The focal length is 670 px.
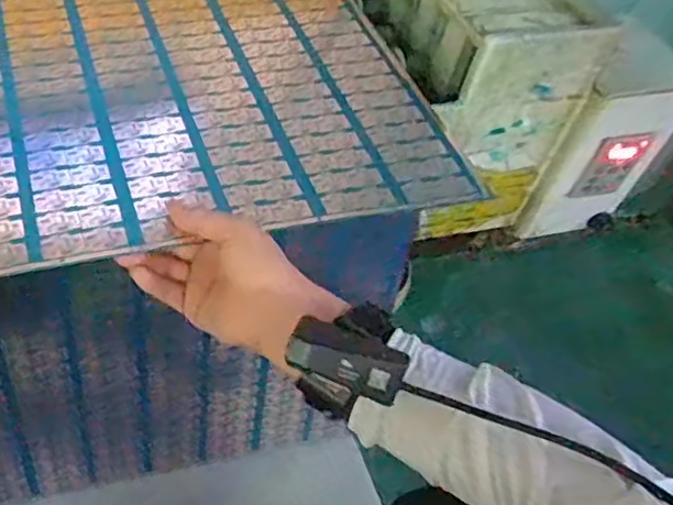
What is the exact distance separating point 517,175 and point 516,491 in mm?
491

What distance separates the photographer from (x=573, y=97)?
0.758 m

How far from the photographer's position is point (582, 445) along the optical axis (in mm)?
400

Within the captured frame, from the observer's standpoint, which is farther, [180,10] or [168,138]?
[180,10]

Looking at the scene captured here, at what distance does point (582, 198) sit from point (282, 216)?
0.479m

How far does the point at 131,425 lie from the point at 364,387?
0.490m

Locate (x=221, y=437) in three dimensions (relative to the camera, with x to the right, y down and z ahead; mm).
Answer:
(-153, 246, 865)

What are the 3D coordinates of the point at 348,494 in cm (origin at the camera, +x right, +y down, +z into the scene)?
(1.4, 33.2, 91.8)

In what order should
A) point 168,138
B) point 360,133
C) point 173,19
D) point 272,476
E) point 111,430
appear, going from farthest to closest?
point 272,476, point 111,430, point 173,19, point 360,133, point 168,138

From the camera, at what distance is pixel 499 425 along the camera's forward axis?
1.331 ft

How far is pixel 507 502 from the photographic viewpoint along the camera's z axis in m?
0.405

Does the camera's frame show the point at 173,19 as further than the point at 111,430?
No

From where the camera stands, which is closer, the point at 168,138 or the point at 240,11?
the point at 168,138

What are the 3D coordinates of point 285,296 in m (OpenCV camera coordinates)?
(-0.036, 0.030, 0.458)

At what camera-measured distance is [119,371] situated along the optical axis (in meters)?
0.725

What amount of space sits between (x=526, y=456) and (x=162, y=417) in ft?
1.717

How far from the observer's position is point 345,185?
22.37 inches

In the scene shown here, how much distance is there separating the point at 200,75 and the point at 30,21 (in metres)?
0.187

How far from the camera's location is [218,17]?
2.328 ft

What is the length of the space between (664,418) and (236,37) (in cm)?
74.0

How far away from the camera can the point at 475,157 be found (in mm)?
777

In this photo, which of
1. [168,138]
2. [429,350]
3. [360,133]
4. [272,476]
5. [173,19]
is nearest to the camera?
[429,350]

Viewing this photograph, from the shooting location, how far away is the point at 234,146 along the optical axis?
57.3 cm
